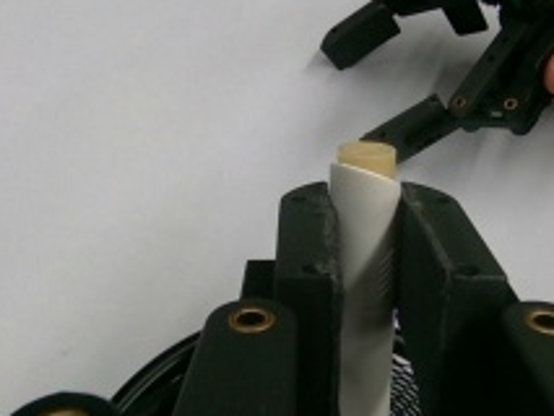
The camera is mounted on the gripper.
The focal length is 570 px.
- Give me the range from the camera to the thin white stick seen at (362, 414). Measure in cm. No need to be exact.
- around 10 cm
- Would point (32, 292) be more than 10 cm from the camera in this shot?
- yep
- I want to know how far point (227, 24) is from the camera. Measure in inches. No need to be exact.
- around 13 in
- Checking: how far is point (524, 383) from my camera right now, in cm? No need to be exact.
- around 6 cm
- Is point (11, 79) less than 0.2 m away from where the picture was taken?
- nope
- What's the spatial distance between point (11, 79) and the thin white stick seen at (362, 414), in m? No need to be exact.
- around 0.25 m
